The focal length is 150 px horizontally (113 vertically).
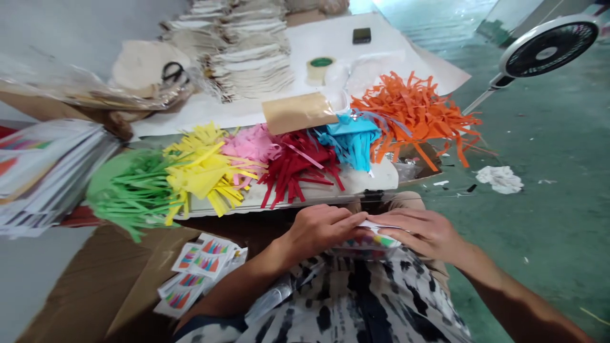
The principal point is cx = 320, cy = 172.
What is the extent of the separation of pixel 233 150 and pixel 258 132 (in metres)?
0.107

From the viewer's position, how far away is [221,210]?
0.342m

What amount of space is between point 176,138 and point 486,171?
843 millimetres

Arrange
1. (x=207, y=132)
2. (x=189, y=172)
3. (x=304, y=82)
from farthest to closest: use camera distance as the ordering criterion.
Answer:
(x=304, y=82) → (x=207, y=132) → (x=189, y=172)

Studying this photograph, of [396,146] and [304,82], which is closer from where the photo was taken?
[396,146]

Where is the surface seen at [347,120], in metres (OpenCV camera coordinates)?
(0.072, -0.182, 0.393)

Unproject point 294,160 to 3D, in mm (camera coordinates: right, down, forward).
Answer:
(-63, -37, 357)

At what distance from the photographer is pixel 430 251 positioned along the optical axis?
0.206 meters

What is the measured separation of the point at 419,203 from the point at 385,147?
41.4 centimetres

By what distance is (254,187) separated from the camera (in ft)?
1.224

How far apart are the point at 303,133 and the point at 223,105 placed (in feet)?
1.273

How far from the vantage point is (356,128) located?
0.369 meters

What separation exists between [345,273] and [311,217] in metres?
0.283

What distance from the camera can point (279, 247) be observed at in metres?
0.236

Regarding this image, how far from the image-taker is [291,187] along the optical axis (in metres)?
0.345

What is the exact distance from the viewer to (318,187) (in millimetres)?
352

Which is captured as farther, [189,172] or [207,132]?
[207,132]

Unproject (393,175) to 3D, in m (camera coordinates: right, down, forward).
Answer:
(0.170, 0.010, 0.348)

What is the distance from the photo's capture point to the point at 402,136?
1.202 ft

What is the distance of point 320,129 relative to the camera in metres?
0.376

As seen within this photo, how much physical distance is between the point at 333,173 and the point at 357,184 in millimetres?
64

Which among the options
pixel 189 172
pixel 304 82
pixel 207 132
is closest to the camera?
pixel 189 172
